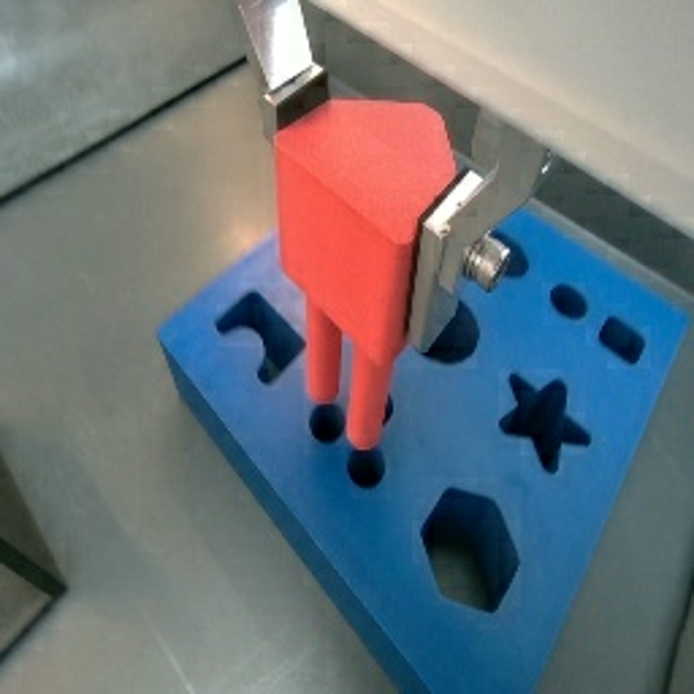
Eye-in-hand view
If you stretched a string from point (689, 291) straight to point (519, 570), how long would it be (cm)? Round it. Say it as you would aloud.
Twenty-six centimetres.
What distance is point (646, 283) from the camera at (cm)? Round it. Say it as you would aloud.
Thirty-three centimetres.
Point (74, 267) vs point (638, 23): is the first one farther from the camera?
Yep.
Camera-to-point (223, 88) range (cm)? Round it. Say it as you would aloud.
Forty-eight centimetres.
How far away does point (55, 136) sit from the point where this was shot (cm)? Round it. Say it as you would aloud.
Forty centimetres.
